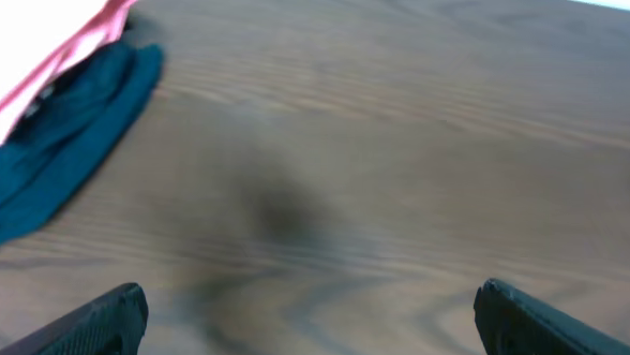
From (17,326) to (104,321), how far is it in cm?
25.0

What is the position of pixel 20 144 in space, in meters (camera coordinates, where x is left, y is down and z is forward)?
(0.225, -0.026, 0.262)

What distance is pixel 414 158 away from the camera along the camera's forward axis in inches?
15.17

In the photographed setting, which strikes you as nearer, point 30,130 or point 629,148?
point 30,130

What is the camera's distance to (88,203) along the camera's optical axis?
11.79 inches

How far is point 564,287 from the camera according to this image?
336mm

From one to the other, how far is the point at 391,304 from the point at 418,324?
27 millimetres

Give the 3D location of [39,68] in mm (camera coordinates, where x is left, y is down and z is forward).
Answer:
(204, -81, 253)

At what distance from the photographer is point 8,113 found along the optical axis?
238mm

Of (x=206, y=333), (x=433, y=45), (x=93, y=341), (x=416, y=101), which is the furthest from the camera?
(x=433, y=45)

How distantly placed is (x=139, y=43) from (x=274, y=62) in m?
0.159

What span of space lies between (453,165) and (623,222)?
0.659 feet

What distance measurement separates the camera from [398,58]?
468 mm

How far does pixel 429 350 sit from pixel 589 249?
219 millimetres

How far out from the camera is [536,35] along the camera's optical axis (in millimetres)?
554

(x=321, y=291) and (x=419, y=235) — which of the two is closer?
(x=321, y=291)

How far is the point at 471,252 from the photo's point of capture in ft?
1.111

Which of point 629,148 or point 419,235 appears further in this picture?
point 629,148

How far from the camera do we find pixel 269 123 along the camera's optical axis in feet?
1.234

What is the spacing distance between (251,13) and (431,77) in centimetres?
25.5

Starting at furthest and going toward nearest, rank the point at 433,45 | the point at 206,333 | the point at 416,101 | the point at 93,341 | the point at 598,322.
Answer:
the point at 433,45 > the point at 416,101 > the point at 598,322 > the point at 206,333 > the point at 93,341

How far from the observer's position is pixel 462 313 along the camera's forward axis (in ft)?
1.006

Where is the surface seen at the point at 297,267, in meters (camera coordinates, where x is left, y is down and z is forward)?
(0.015, 0.078, 0.303)
